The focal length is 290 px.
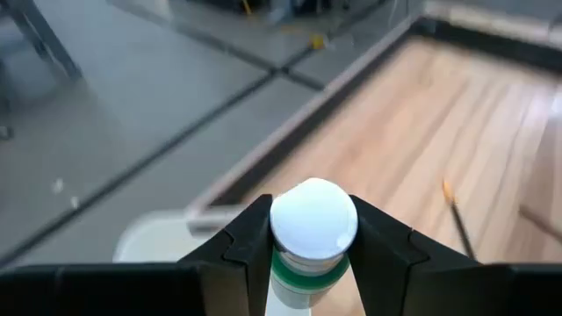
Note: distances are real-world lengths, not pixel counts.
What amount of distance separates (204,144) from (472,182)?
1412 mm

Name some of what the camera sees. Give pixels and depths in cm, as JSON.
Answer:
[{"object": "white cap", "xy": [313, 218], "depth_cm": 8.5}]

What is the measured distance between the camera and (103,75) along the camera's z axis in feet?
6.858

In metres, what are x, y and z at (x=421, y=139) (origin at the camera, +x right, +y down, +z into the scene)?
(0.186, -0.029, 0.382)

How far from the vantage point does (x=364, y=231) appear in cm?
8.0

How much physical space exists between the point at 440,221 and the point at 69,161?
1817mm

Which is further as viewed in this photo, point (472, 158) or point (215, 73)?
point (215, 73)

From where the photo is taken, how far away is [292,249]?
80 millimetres

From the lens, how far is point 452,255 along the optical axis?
0.060 metres

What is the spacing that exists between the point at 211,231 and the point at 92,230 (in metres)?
1.304

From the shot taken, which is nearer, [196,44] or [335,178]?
[335,178]

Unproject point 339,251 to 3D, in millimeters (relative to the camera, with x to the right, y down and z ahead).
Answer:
(16, 26, 80)

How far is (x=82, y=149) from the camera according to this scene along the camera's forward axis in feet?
5.211

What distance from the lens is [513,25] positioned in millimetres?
564

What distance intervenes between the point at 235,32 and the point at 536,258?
8.434ft

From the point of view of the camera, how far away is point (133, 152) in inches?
61.53

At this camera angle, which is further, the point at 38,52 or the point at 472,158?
the point at 38,52

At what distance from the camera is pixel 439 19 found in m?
0.572
